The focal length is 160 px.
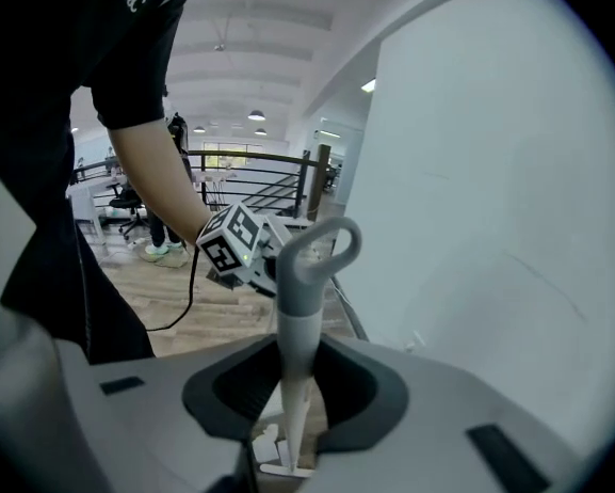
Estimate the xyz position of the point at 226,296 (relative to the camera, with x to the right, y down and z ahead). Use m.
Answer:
(-0.639, 0.392, 1.152)

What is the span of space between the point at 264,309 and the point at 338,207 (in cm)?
372.2

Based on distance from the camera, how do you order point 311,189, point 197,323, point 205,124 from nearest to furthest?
1. point 197,323
2. point 311,189
3. point 205,124

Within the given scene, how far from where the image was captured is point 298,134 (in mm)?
3463

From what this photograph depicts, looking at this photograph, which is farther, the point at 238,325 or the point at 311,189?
the point at 311,189

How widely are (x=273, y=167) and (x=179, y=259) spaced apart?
1893mm

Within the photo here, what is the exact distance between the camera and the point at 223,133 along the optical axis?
3.125 m

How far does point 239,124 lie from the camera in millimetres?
3078

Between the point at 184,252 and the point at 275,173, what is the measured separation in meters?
1.729

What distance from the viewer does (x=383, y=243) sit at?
875 millimetres

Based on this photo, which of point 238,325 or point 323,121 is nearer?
point 238,325

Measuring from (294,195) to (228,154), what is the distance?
1.203 m

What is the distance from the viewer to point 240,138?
3274mm

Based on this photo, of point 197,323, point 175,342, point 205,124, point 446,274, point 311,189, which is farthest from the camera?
point 205,124

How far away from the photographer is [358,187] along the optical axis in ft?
3.732

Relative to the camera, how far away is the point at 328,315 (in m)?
1.144

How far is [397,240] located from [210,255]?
0.826 metres

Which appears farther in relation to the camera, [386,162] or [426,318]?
[386,162]

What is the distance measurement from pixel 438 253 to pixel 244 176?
2687 millimetres

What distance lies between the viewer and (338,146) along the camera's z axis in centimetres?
425.3

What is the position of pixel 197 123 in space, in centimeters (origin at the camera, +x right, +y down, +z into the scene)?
(-255.9, -296.6, 281.8)

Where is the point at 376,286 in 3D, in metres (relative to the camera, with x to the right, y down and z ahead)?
(0.411, 0.234, 0.900)

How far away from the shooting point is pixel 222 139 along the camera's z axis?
3.191 metres
